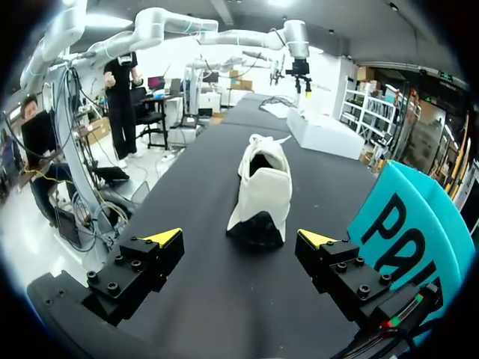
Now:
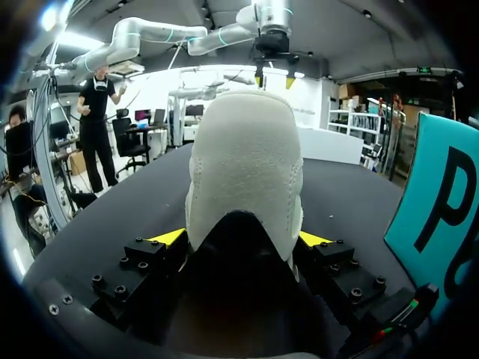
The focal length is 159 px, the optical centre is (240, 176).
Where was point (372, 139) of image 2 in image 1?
[384, 126]
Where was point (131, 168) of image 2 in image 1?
[146, 135]
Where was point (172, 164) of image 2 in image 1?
[206, 152]
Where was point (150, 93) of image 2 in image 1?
[165, 60]
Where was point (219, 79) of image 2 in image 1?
[238, 55]
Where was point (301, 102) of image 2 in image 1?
[318, 78]
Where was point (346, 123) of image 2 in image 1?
[361, 105]
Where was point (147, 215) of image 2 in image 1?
[204, 199]
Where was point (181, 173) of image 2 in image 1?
[217, 163]
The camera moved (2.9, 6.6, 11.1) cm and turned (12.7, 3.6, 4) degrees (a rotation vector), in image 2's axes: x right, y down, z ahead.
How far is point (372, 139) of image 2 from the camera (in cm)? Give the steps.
In image 1: (384, 126)
Lens distortion: too large to triangulate
Estimated depth ~ 300.8 cm
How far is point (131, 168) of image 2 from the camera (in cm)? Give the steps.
In image 1: (146, 135)
Lens distortion: too large to triangulate
Estimated depth ~ 235.7 cm
